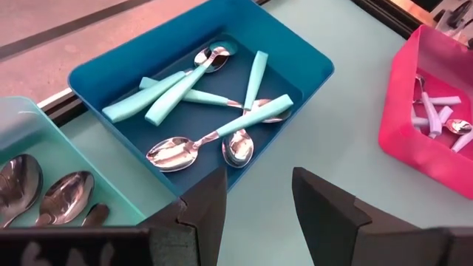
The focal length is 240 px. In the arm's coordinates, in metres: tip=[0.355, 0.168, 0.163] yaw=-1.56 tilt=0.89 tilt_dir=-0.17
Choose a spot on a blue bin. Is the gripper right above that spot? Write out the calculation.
Blue bin: pixel (303, 55)
Where the gripper would land: (213, 231)
Gap right in the picture ~ 0.106 m
Gap up in the picture ~ 0.226 m
Picture right, in the arm's axes = (cos(yaw), sin(yaw)) = (cos(-1.56), sin(-1.56)) = (0.011, -1.000)
Picture up, in the arm's axes = (-sin(yaw), cos(yaw)) = (1.000, 0.011)
Move = gap right * picture right + gap up * picture up = 0.106 * (0.011, -1.000) + 0.226 * (1.000, 0.011) = (0.227, -0.104) m
Goal = tip + move = (0.355, 0.168) + (0.227, -0.104) = (0.582, 0.064) m
Distance to move = sqrt(0.227**2 + (-0.104)**2) = 0.250 m
Lined up (within 0.02 m)? 0.250 >= 0.02, so no
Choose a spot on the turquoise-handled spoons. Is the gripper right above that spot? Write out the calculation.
Turquoise-handled spoons: pixel (181, 93)
Where the gripper would land: (213, 231)
Gap right in the picture ~ -0.051 m
Gap up in the picture ~ 0.152 m
Picture right, in the arm's axes = (cos(yaw), sin(yaw)) = (cos(-1.56), sin(-1.56)) = (0.011, -1.000)
Picture up, in the arm's axes = (-sin(yaw), cos(yaw)) = (1.000, 0.011)
Move = gap right * picture right + gap up * picture up = -0.051 * (0.011, -1.000) + 0.152 * (1.000, 0.011) = (0.151, 0.053) m
Goal = tip + move = (0.355, 0.168) + (0.151, 0.053) = (0.506, 0.221) m
Distance to move = sqrt(0.151**2 + 0.053**2) = 0.160 m
Lined up (within 0.02 m)? 0.160 >= 0.02, so no
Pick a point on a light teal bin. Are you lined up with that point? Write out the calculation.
Light teal bin: pixel (18, 121)
Where the gripper would land: (213, 231)
Gap right in the picture ~ -0.192 m
Gap up in the picture ~ 0.082 m
Picture right, in the arm's axes = (cos(yaw), sin(yaw)) = (cos(-1.56), sin(-1.56)) = (0.011, -1.000)
Picture up, in the arm's axes = (-sin(yaw), cos(yaw)) = (1.000, 0.011)
Move = gap right * picture right + gap up * picture up = -0.192 * (0.011, -1.000) + 0.082 * (1.000, 0.011) = (0.080, 0.193) m
Goal = tip + move = (0.355, 0.168) + (0.080, 0.193) = (0.435, 0.361) m
Distance to move = sqrt(0.080**2 + 0.193**2) = 0.209 m
Lined up (within 0.02 m)? 0.209 >= 0.02, so no
